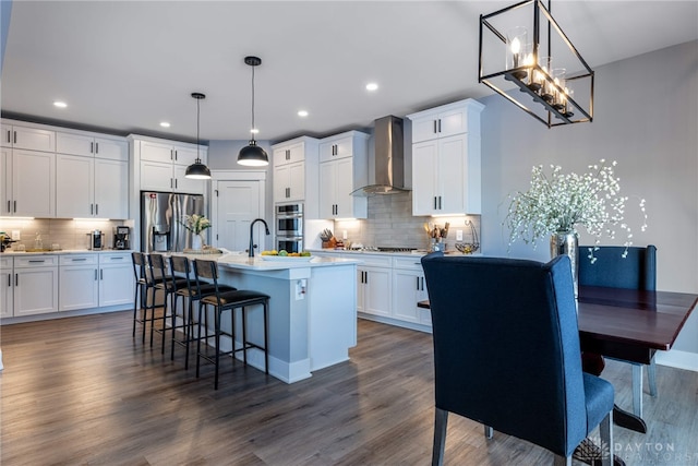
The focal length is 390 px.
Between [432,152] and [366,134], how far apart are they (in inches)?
57.1

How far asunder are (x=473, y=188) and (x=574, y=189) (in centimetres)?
264

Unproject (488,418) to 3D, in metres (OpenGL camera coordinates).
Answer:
(0.53, -0.71, -1.50)

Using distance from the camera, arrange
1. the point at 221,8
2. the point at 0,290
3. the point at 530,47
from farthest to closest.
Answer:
the point at 0,290
the point at 221,8
the point at 530,47

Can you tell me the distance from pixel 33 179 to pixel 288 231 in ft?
11.4

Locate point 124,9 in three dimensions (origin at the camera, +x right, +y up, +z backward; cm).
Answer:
(-159, 159, -278)

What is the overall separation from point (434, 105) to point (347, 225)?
7.66 feet

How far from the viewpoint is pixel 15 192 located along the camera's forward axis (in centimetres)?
508

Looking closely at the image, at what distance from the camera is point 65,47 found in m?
3.31

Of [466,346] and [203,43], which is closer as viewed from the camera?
[466,346]

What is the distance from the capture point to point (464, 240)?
4828 mm

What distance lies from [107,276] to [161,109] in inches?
97.5

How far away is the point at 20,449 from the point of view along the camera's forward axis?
2078mm

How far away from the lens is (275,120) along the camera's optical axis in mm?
5555

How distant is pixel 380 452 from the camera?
2059 millimetres

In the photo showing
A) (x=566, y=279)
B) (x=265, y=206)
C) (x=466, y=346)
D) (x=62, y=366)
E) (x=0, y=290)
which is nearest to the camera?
(x=566, y=279)

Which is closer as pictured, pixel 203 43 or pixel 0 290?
pixel 203 43

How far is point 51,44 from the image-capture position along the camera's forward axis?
10.7ft

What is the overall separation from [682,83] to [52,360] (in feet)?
19.7

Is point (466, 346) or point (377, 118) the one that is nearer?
point (466, 346)

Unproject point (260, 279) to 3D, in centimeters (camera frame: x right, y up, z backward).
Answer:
(-76, -40, -337)

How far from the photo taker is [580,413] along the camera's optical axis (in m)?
1.36

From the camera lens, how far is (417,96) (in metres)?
4.57
